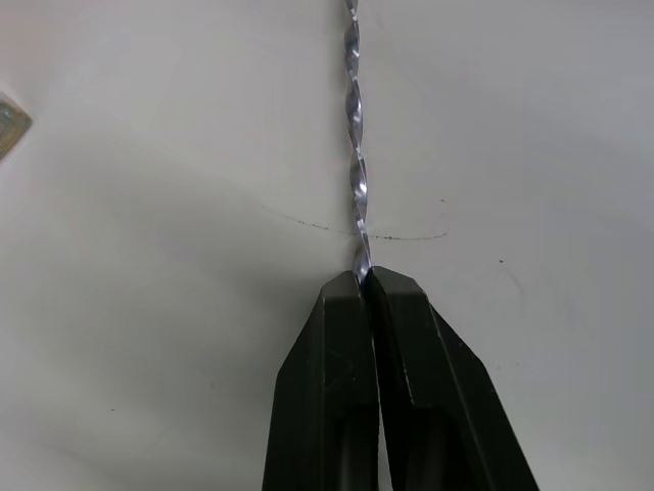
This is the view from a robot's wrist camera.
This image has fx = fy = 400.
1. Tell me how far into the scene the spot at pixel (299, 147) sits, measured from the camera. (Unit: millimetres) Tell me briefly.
Measured from the camera, the spot at pixel (299, 147) is 108mm away.
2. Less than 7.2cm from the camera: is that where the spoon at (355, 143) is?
No
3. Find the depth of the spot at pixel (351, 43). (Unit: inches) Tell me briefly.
Seen from the camera, the spot at pixel (351, 43) lies at a depth of 4.4in.
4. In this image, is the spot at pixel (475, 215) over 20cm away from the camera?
No
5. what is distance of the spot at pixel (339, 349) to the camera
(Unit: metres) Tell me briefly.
Along the camera's viewing axis, the spot at pixel (339, 349) is 0.065m out.
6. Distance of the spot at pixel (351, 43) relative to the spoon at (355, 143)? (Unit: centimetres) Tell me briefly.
Measured point to point, the spoon at (355, 143) and the spot at pixel (351, 43) are 3.0cm apart.
